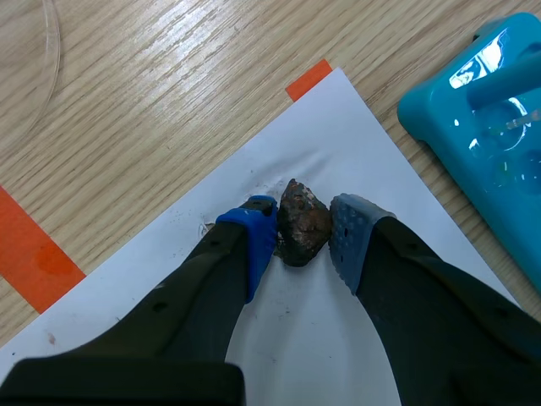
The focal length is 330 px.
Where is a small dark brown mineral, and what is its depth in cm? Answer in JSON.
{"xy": [303, 227], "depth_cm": 10.4}
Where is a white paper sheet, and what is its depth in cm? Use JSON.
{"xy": [338, 339], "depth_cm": 12.5}
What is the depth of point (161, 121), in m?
0.116
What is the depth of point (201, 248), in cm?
10.0
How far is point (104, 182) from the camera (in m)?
0.114
